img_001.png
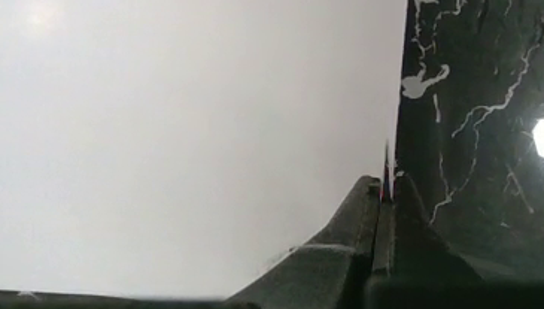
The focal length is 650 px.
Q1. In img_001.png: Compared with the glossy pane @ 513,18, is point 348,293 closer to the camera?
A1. Yep.

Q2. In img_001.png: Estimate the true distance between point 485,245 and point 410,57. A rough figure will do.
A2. Roughly 8 cm in a straight line.

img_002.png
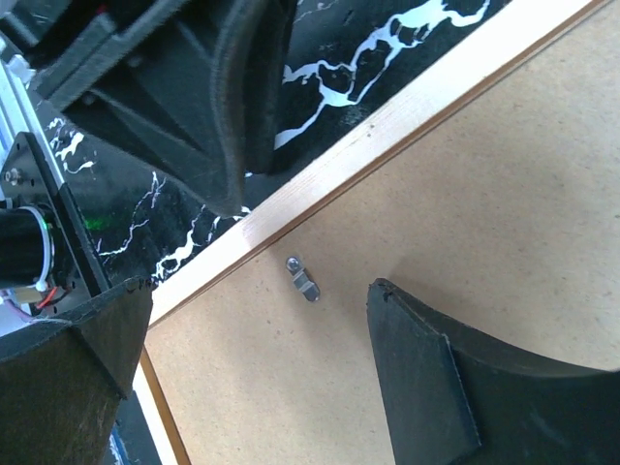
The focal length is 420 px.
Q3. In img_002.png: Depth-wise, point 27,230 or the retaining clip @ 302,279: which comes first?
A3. It's the retaining clip @ 302,279.

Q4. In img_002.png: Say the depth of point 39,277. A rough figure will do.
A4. Its depth is about 30 cm.

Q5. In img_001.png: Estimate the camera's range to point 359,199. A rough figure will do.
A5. Maybe 12 cm.

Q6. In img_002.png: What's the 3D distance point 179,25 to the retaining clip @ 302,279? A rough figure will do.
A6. I'd say 11 cm.

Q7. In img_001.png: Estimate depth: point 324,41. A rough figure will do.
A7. It's 24 cm away.

